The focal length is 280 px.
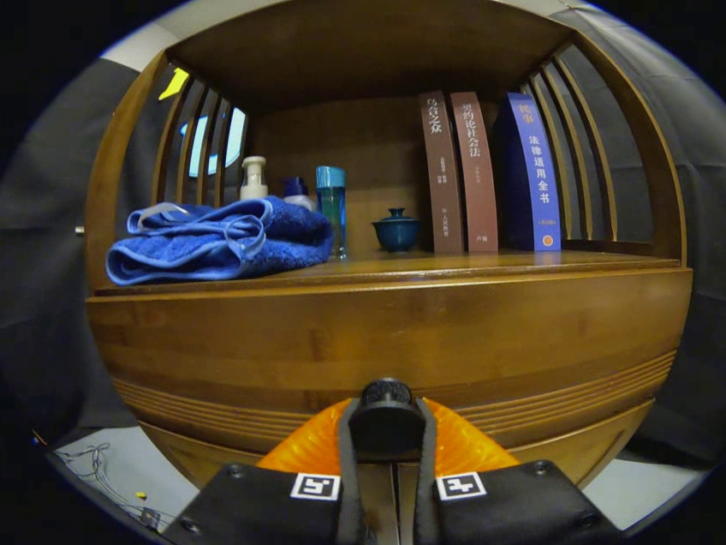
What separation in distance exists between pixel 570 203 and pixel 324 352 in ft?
1.283

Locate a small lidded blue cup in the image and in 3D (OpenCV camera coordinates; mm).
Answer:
[396, 228], at (46, -71, 386)

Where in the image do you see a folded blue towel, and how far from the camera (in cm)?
[217, 241], 17.1 cm

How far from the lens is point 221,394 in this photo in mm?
145

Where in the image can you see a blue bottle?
(331, 206)

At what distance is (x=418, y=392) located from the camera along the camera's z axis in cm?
13.7

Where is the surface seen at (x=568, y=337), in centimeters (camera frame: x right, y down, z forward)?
(11.3, 3.9, 12.1)

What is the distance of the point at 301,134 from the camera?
1.631 ft

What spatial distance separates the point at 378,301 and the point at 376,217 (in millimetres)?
388

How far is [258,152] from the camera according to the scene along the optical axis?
0.509m

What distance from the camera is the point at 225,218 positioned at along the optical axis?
206 millimetres

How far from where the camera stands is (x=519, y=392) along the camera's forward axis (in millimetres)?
128

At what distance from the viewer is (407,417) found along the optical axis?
10.4 cm

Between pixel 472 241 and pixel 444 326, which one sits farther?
pixel 472 241

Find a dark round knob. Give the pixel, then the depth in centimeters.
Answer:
(385, 421), 10.5 centimeters

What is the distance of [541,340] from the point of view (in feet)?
0.402

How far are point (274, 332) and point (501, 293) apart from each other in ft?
0.385

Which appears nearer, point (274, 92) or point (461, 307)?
point (461, 307)

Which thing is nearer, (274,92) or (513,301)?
(513,301)

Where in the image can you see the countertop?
(486, 266)

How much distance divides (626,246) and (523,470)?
0.954 ft

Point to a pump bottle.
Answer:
(254, 178)

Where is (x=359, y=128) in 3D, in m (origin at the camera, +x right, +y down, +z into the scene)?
(-0.015, -0.326, 0.485)
